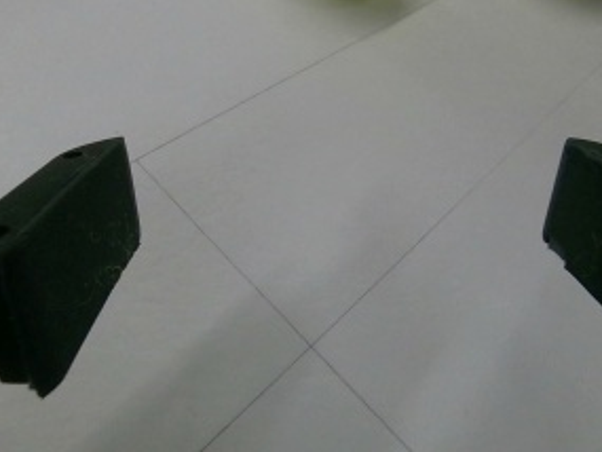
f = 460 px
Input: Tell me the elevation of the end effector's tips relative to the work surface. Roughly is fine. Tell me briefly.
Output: I'd estimate 5 centimetres.
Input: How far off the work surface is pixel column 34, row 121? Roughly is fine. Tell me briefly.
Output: It's 0 centimetres up.
